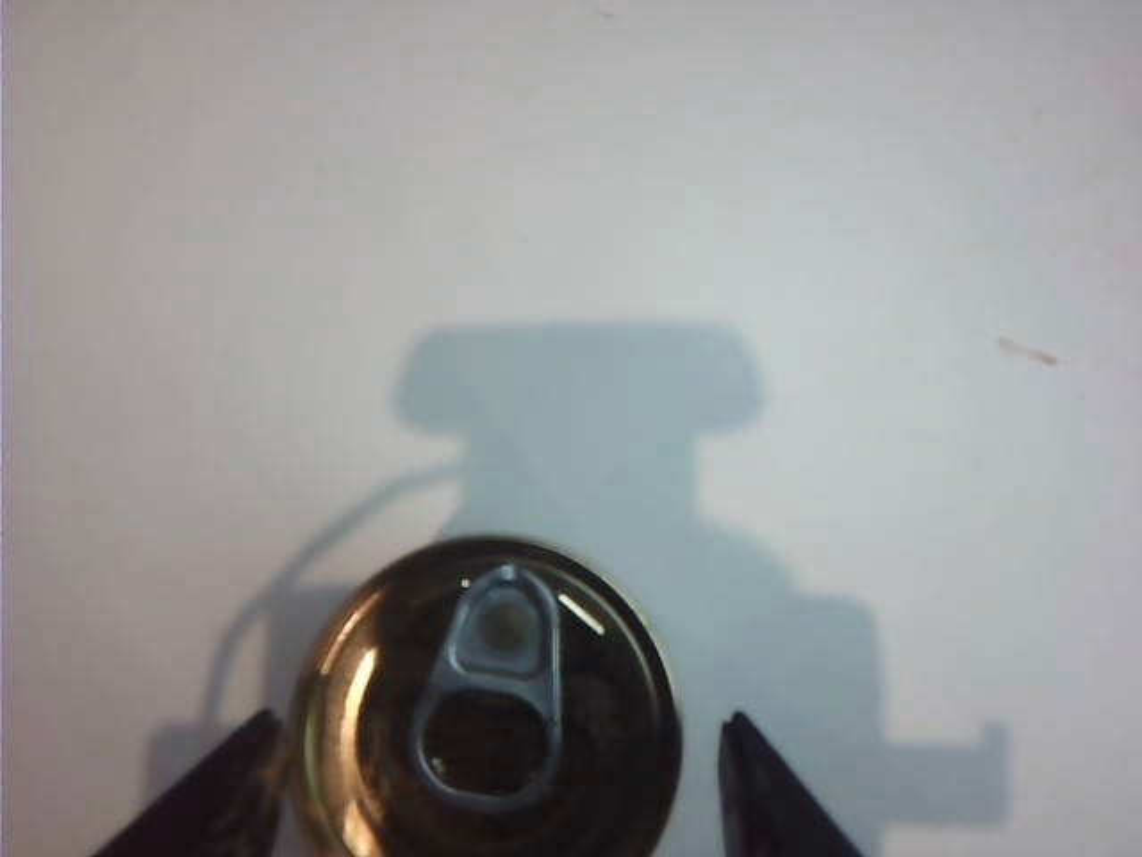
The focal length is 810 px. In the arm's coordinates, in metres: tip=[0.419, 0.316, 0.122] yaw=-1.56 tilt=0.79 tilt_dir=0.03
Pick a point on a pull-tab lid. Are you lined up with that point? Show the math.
Pull-tab lid: at (488, 706)
Where the gripper would land, going straight down: (519, 724)
Offset right in the image ≈ -0.004 m
Offset up in the image ≈ 0.003 m
Image right, in the arm's axes = (cos(yaw), sin(yaw)) = (cos(-1.56), sin(-1.56)) = (0.011, -1.000)
Image up, in the arm's axes = (-sin(yaw), cos(yaw)) = (1.000, 0.011)
Move = offset right * image right + offset up * image up = -0.004 * (0.011, -1.000) + 0.003 * (1.000, 0.011) = (0.003, 0.004) m
Target = tip + move = (0.419, 0.316) + (0.003, 0.004) = (0.422, 0.320) m
Length of the move = sqrt(0.003^2 + 0.004^2) = 0.005 m
Lined up (within 0.02 m)? 0.005 < 0.02, so yes
